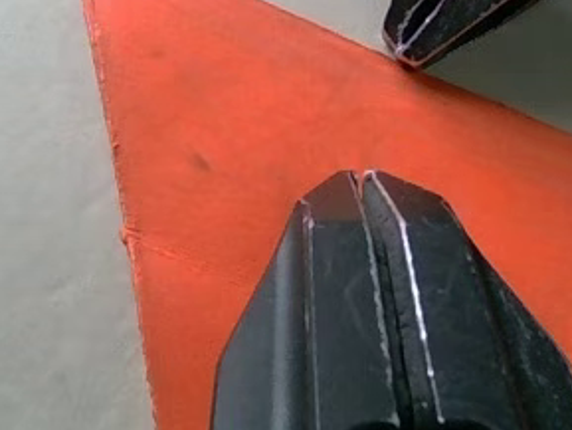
Prompt: Give the 3D distance separating pixel x=143, y=106 and pixel x=420, y=256.
Response: roughly 2.2 in

Prompt: Pixel x=143, y=106 farther than pixel x=420, y=256 by?
Response: roughly 1.6 in

Prompt: Find the distance between pixel x=347, y=268 and the camera.
Response: roughly 2.9 in

